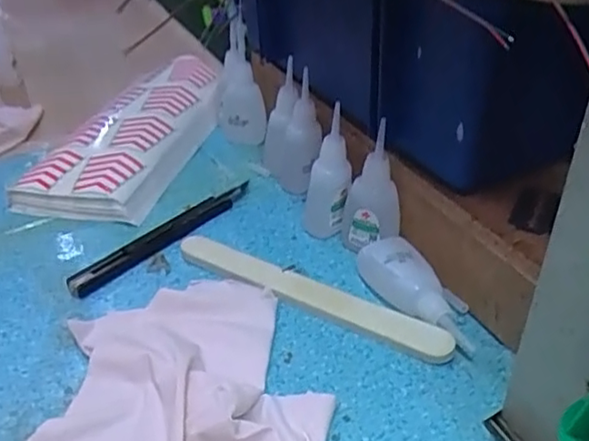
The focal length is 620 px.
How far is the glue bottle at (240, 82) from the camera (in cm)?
50.4
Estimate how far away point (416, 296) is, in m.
0.334
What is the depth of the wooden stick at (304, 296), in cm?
35.5
